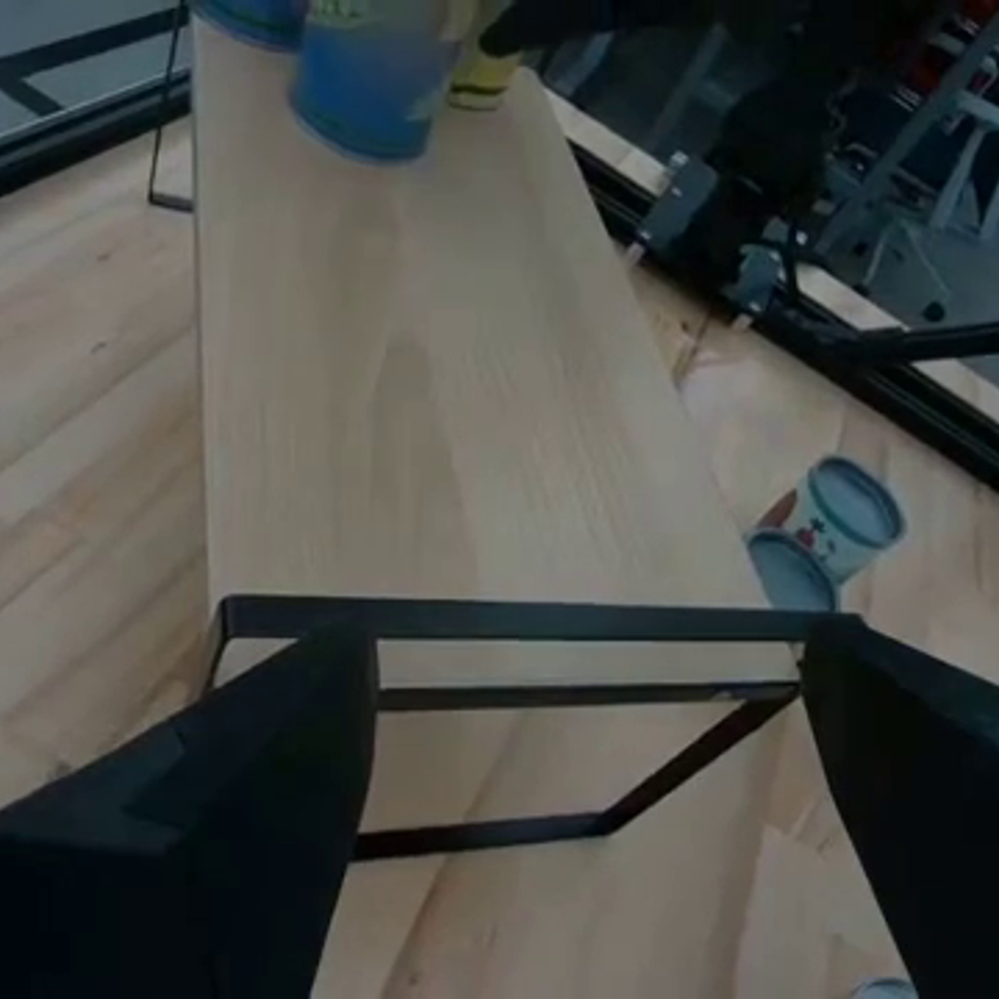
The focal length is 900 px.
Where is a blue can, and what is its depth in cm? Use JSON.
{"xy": [381, 43], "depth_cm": 35.6}
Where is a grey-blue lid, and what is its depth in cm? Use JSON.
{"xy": [800, 586], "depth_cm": 49.7}
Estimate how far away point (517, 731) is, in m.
0.42
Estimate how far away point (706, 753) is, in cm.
35.0
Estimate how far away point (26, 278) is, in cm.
46.2
